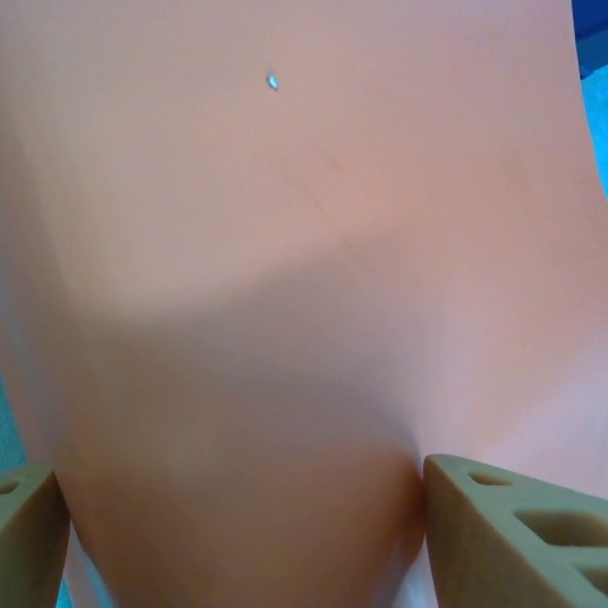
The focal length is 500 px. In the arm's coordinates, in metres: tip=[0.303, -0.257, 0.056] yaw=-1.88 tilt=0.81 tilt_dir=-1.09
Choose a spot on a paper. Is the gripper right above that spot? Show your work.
Paper: at (253, 279)
Going straight down, the gripper lands at: (239, 481)
Error right in the image ≈ -0.009 m, ignoring height (the point only appears right of the landing spot because of the viewpoint)
Error up in the image ≈ 0.036 m
Image right, in the arm's axes = (cos(yaw), sin(yaw)) = (cos(-1.88), sin(-1.88)) = (-0.304, -0.953)
Image up, in the arm's axes = (-sin(yaw), cos(yaw)) = (0.953, -0.304)
Move = error right * image right + error up * image up = -0.009 * (-0.304, -0.953) + 0.036 * (0.953, -0.304) = (0.037, -0.002) m
New position = tip + move = (0.303, -0.257) + (0.037, -0.002) = (0.340, -0.259) m
Length of the move = sqrt(0.037^2 + (-0.002)^2) = 0.037 m
Lined up (within 0.02 m)? 0.037 >= 0.02, so no
